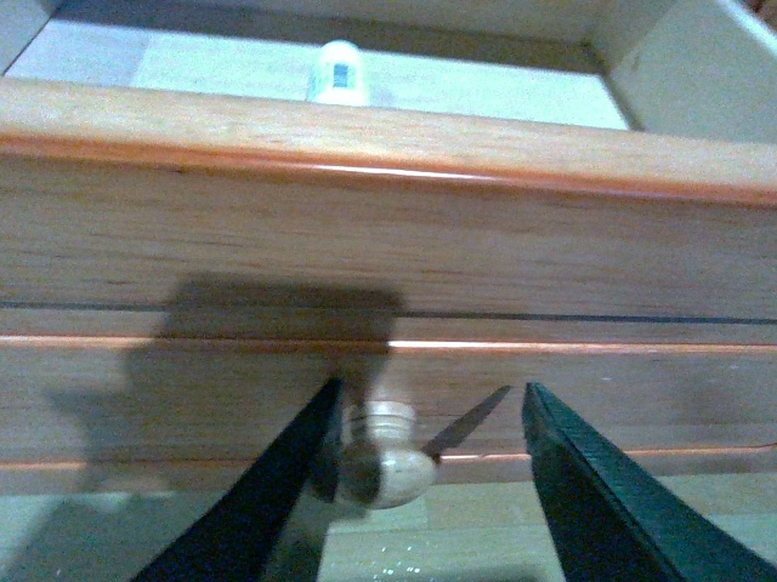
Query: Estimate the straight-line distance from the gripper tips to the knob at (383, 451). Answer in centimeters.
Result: 1.6 cm.
